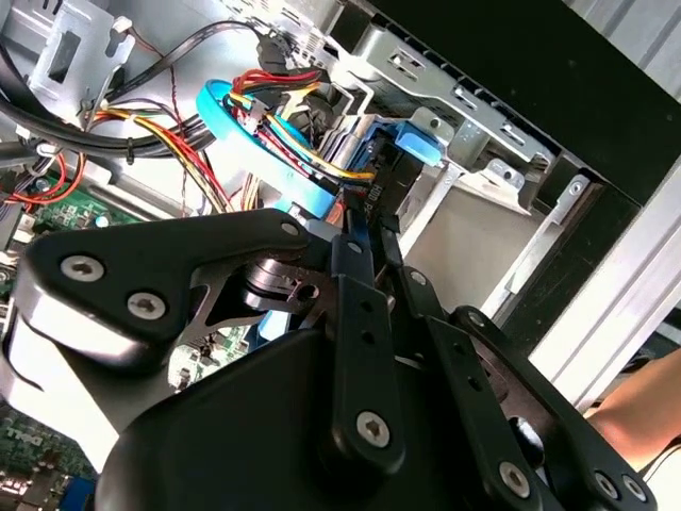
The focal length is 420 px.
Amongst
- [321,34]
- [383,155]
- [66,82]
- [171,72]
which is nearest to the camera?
[321,34]

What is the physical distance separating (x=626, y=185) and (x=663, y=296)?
31.6cm

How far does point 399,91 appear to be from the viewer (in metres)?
0.173

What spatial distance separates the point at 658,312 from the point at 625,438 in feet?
0.423

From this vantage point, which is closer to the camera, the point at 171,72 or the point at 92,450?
the point at 92,450

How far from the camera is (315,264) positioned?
4.40 inches

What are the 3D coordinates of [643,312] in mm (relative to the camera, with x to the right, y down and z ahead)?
(289, 56, 396)

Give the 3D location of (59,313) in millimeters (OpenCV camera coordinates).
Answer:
(-43, 9, 64)

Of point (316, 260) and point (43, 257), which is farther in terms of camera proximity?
point (316, 260)

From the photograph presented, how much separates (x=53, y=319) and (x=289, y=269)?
0.052 meters

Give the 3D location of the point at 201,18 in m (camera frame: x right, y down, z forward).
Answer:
(-0.090, -0.153, 0.273)

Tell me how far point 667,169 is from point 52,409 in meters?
0.202

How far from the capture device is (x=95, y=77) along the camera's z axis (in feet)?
0.741

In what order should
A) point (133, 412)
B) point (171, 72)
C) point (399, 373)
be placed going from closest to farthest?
point (133, 412)
point (399, 373)
point (171, 72)

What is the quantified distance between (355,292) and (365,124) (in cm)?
10.0

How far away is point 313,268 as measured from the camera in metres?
0.109

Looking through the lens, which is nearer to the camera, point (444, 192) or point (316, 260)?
point (316, 260)

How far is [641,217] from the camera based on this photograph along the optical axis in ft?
1.189

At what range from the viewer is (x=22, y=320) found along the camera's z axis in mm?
67

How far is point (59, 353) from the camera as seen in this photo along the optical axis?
0.065m

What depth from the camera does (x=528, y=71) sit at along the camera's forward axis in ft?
0.457

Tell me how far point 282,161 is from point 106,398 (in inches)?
4.29

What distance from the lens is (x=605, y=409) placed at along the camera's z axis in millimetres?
428
